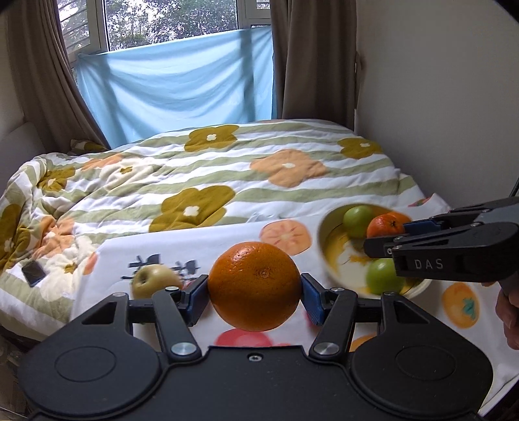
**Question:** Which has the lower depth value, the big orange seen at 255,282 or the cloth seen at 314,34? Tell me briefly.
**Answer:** The big orange, by the look of it.

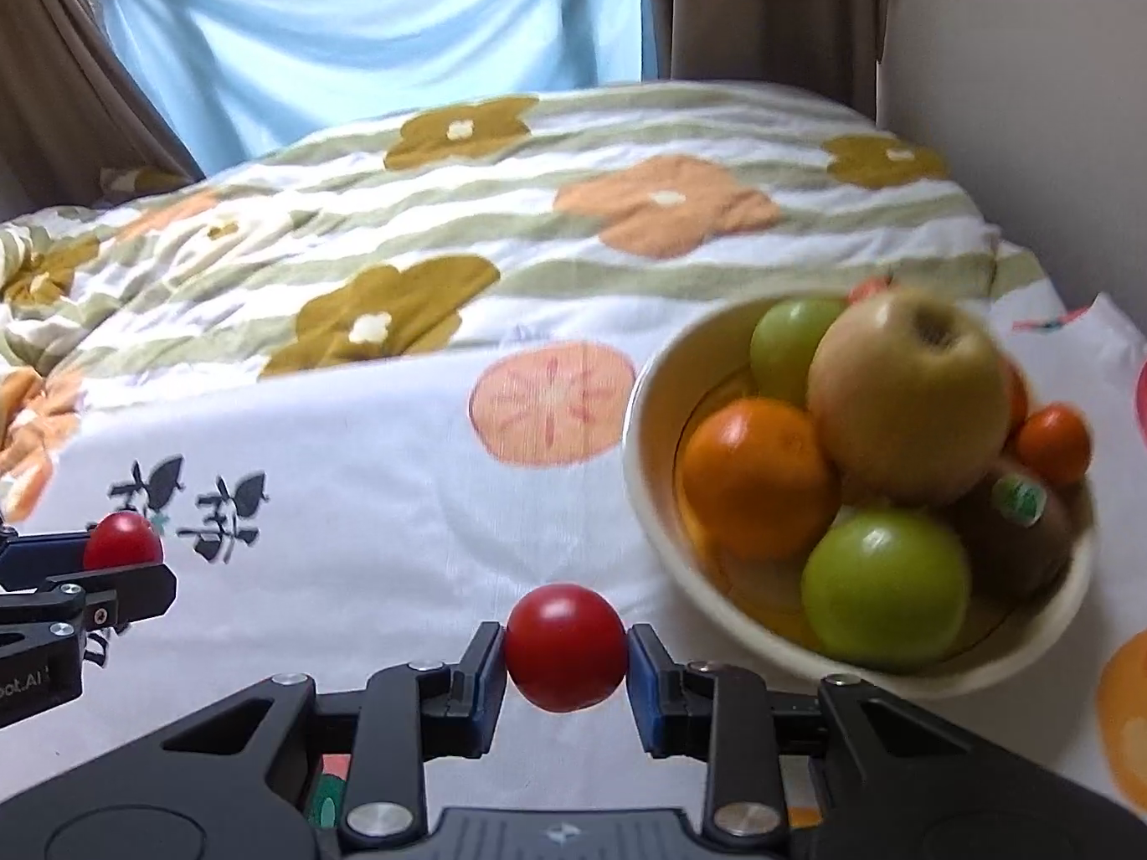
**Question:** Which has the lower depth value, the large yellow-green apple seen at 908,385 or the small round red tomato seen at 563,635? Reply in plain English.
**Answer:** The small round red tomato, by the look of it.

